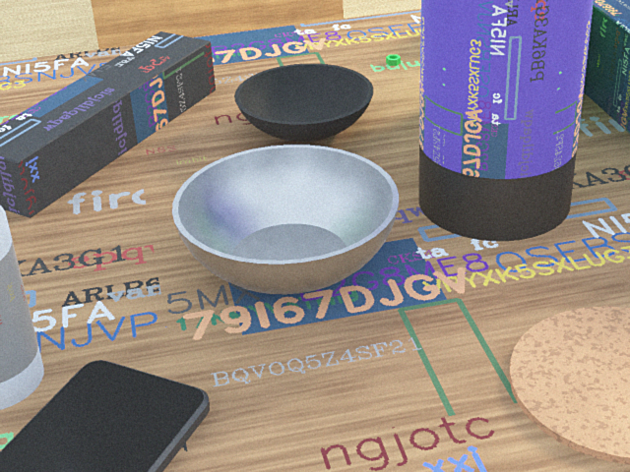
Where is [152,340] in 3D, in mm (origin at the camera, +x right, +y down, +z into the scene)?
(-80, 52, 509)

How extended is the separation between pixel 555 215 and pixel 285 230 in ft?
0.492

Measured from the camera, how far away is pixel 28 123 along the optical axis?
0.627m

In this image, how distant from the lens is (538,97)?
52.1 cm

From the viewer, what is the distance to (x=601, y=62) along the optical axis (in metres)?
0.681

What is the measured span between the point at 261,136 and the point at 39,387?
26.0 centimetres

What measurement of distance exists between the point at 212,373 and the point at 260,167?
0.476 ft

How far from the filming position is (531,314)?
1.683ft

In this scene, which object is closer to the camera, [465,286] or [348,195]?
[465,286]

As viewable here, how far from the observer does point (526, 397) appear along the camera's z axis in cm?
45.7

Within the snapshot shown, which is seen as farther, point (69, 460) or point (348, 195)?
point (348, 195)

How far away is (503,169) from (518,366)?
117 mm

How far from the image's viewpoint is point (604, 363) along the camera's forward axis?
1.555 feet

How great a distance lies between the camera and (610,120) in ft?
2.231

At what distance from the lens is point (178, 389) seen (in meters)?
0.465

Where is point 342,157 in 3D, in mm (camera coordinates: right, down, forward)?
(15, -44, 577)

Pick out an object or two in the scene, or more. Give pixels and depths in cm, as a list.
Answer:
- box (99,119): 64.0 cm

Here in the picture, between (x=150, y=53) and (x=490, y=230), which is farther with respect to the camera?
(x=150, y=53)
